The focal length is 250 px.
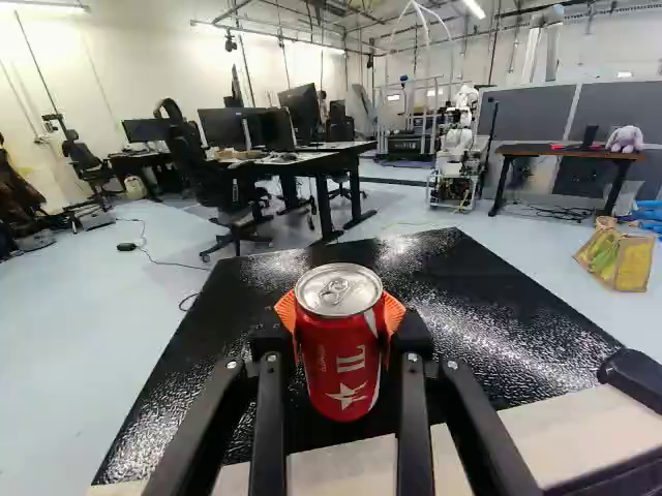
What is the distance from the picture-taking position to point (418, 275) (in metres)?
0.38

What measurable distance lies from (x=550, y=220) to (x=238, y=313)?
306.6 cm

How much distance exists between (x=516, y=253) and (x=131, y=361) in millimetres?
2601

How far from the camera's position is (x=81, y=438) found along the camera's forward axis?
3.000 feet

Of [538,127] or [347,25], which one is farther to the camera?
[347,25]

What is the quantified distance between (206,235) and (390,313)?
9.795 ft

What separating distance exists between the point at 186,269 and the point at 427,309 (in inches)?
88.18

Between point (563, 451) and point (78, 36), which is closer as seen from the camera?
point (563, 451)

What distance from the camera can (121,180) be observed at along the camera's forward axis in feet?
15.32

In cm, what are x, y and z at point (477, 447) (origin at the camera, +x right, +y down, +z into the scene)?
(5.1, 7.0, 9.0)

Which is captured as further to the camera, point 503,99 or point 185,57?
point 185,57

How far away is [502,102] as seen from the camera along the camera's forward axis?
2.62m

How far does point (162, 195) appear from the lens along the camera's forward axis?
4.64 m

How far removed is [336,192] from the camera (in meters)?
3.45

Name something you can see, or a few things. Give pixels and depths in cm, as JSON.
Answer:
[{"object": "red drink can", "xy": [341, 363], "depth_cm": 15.3}, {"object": "pale strip", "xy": [538, 439], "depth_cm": 17.3}]

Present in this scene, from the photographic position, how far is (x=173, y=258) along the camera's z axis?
7.396ft

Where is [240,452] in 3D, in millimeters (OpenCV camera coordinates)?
(-79, 153, 193)

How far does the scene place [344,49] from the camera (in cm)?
638.9
